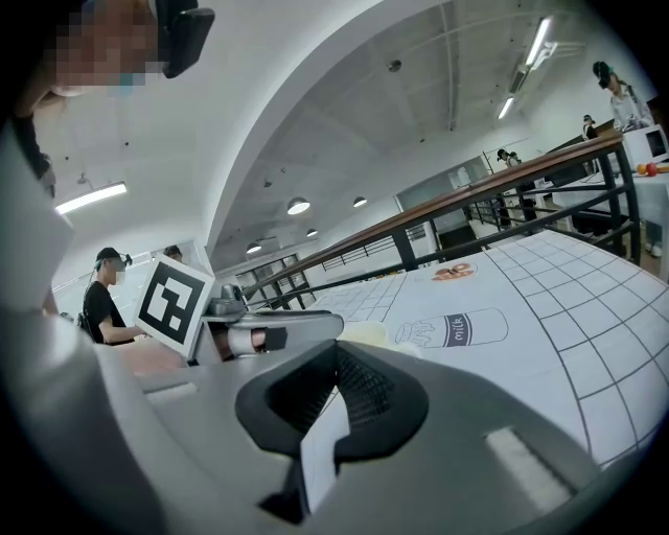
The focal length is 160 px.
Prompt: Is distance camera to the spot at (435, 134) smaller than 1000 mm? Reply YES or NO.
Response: NO.

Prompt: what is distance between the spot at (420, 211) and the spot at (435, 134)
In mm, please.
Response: Approximately 4327 mm.

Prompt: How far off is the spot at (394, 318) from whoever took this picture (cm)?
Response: Approximately 34.2 cm.

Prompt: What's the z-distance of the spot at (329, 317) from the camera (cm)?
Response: Approximately 15.4 cm.

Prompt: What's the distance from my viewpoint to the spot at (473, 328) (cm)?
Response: Approximately 19.6 cm.

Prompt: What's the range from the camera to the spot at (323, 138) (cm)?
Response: Approximately 246.0 cm.

